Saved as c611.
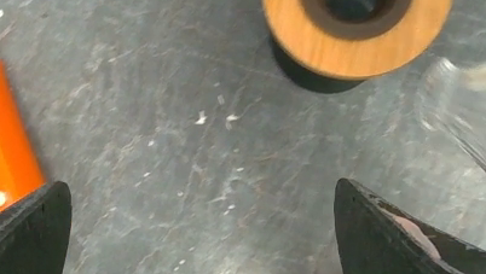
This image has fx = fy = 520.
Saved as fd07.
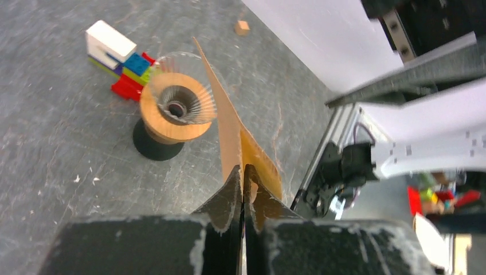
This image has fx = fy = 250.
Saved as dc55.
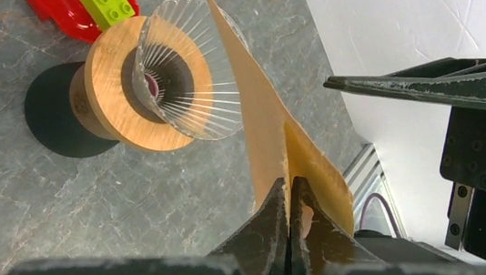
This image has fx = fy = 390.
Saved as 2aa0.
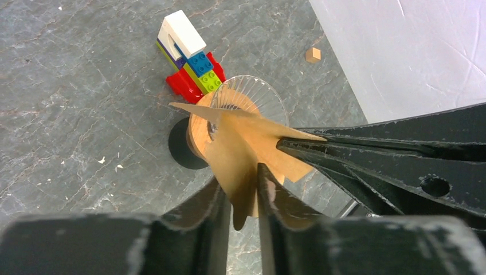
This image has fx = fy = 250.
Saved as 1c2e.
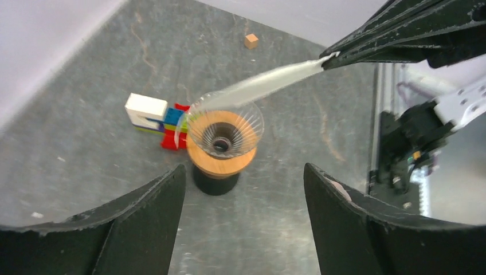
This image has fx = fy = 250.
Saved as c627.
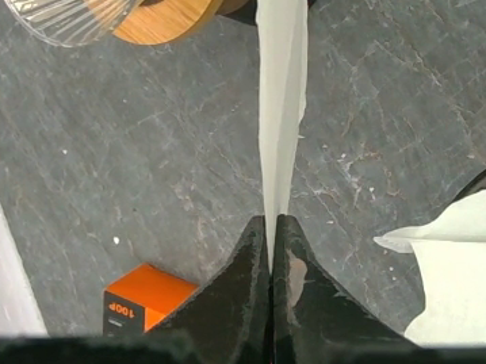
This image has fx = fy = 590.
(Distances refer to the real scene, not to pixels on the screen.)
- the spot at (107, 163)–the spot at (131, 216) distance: 5.4 centimetres
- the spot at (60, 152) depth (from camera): 57.6 centimetres
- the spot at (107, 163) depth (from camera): 54.6 centimetres
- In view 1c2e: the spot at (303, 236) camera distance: 45.2 centimetres
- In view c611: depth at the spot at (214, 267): 42.8 centimetres
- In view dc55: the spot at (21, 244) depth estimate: 35.9 centimetres
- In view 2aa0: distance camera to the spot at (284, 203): 8.7 centimetres
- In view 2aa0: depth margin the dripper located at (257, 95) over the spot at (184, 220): 22.1 centimetres
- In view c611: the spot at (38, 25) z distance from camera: 44.1 centimetres
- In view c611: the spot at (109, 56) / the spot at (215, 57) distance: 9.1 centimetres
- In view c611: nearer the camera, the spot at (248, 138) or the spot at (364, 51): the spot at (364, 51)
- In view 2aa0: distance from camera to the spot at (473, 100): 52.9 centimetres
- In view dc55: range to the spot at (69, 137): 36.0 centimetres
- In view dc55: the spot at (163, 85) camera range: 32.1 centimetres
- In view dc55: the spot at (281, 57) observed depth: 63.8 centimetres
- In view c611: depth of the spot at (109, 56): 43.7 centimetres
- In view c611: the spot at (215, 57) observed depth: 43.3 centimetres
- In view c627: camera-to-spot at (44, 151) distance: 58.7 centimetres
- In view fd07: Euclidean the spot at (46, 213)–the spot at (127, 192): 10.6 centimetres
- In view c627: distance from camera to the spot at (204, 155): 48.6 centimetres
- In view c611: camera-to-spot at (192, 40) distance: 43.4 centimetres
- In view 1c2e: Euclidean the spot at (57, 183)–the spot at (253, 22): 60.4 centimetres
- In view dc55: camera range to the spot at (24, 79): 37.5 centimetres
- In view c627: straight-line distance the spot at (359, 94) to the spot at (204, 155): 14.5 centimetres
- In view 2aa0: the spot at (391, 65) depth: 61.0 centimetres
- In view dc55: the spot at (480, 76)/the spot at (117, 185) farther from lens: the spot at (117, 185)
